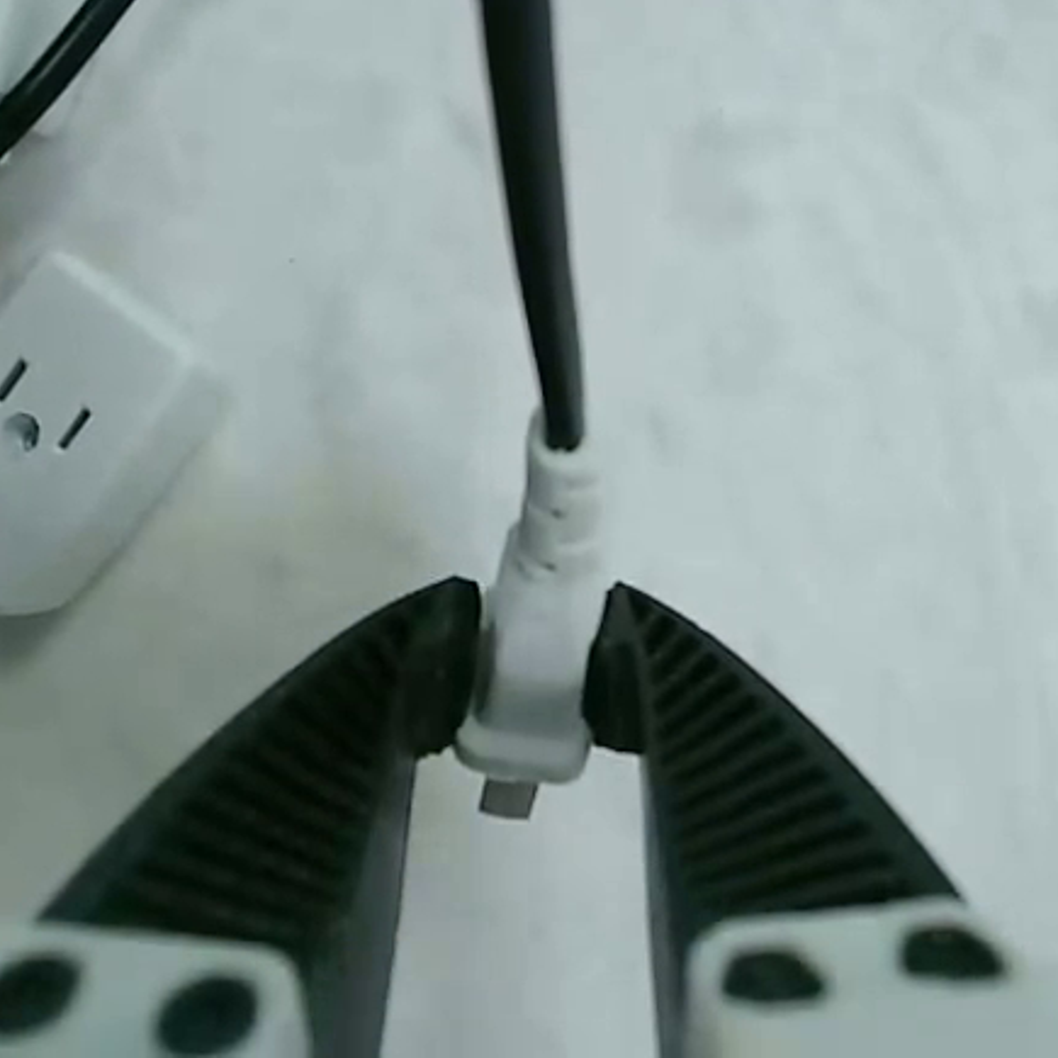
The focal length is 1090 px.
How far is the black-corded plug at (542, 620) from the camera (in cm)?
12.7
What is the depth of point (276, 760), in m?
0.099
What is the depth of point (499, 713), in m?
0.129
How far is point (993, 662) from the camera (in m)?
0.169
